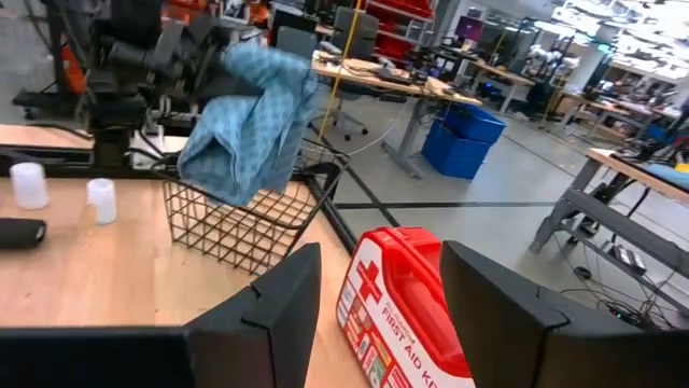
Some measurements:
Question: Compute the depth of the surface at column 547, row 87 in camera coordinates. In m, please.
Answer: about 5.519 metres

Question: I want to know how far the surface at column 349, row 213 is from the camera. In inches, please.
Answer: about 91.8 inches

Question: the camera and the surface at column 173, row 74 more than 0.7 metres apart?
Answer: no

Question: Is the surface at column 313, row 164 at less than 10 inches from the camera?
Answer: no

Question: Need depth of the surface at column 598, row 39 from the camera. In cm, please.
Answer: about 502.8 centimetres

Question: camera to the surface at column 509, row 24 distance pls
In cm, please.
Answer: about 537.4 centimetres

